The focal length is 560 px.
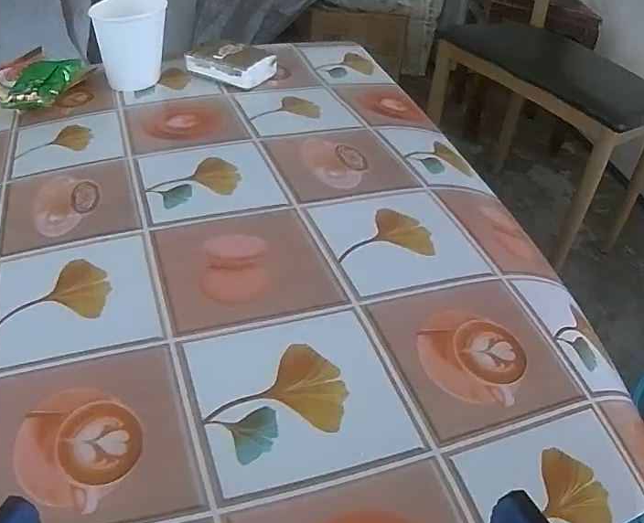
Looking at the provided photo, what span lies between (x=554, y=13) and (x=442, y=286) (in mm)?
1249

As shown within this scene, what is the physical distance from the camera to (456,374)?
0.902ft

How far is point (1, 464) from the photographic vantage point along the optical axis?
20.8cm

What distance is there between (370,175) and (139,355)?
0.739 feet

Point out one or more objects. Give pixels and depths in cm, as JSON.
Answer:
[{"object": "table", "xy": [100, 350], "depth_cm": 26.4}, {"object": "green wrapper", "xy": [39, 82], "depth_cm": 45.3}, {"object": "white packet", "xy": [230, 62], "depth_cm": 51.2}, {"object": "paper cup", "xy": [127, 39], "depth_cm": 47.0}]

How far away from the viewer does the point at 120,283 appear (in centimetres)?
30.3

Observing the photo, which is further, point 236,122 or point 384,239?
point 236,122

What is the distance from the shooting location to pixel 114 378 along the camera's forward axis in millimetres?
252

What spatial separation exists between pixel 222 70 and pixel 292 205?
216 mm

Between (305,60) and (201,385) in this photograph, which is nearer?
(201,385)

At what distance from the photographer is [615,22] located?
1.45m

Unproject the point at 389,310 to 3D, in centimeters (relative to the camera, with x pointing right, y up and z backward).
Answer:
(3.7, -2.6, -30.5)

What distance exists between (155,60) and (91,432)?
1.296 feet

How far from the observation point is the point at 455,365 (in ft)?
0.92

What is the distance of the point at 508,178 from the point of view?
4.571ft

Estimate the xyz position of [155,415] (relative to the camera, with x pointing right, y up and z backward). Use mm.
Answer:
(-75, -69, -239)

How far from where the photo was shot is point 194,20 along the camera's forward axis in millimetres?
1551
